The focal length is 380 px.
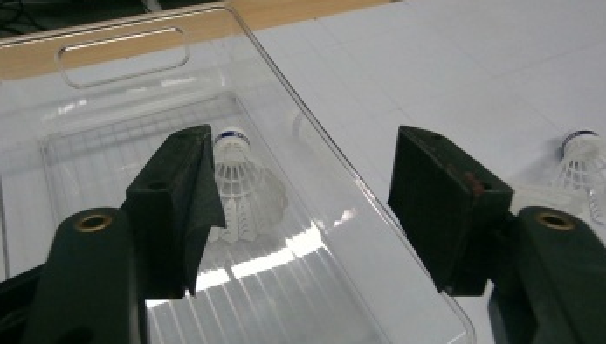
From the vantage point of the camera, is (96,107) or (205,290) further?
(96,107)

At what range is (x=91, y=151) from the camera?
0.269m

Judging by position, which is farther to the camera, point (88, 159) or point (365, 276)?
point (88, 159)

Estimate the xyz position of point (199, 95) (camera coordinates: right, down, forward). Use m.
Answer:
(-0.088, -0.065, 0.319)

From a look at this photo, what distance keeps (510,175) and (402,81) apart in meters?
0.127

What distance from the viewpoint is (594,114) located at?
368 millimetres

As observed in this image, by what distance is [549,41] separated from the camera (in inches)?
17.53

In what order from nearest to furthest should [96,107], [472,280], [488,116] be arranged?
[472,280]
[96,107]
[488,116]

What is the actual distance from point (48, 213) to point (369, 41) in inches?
12.94

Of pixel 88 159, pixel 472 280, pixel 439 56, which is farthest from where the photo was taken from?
pixel 439 56

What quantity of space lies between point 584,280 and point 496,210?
0.021 m

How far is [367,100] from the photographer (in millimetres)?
341

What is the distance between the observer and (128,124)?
0.288 meters

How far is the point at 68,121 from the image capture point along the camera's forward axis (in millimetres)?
283

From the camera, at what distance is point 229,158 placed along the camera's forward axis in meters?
0.251

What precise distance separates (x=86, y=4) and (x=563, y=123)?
174.3 centimetres

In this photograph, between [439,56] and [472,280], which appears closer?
[472,280]

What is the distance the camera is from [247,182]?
10.05 inches

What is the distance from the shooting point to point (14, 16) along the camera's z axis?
145.1 centimetres

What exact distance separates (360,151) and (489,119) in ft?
0.429

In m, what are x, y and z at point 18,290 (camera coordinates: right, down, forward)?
(-0.052, 0.021, 0.065)

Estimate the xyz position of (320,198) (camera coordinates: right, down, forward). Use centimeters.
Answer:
(1.2, 1.9, 26.8)

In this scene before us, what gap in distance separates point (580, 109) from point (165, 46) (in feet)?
1.311
